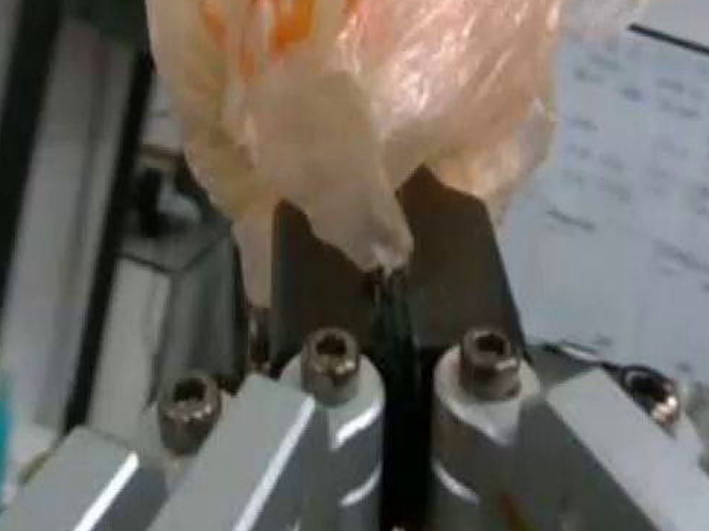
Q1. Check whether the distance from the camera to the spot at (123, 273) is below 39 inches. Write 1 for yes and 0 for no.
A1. 0

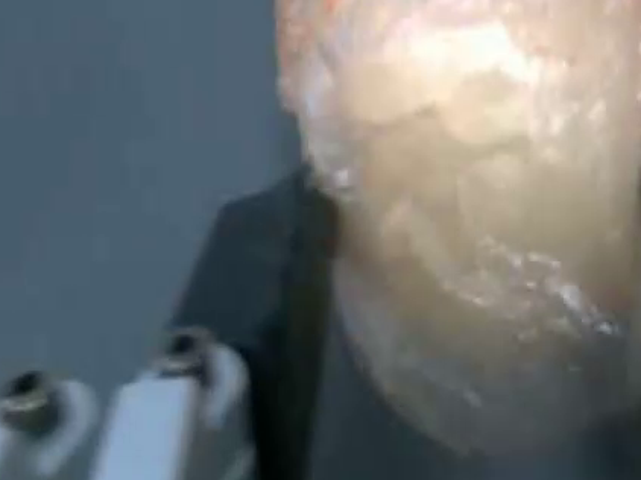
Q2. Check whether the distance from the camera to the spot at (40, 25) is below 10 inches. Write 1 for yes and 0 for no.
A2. 1

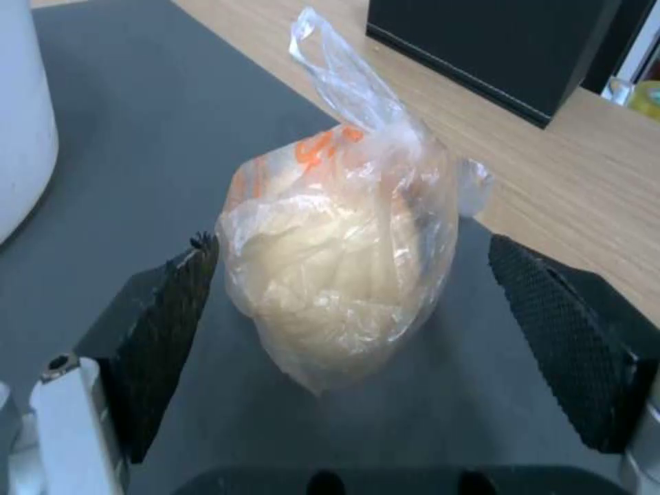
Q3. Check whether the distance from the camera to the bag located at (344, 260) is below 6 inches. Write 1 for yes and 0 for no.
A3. 1

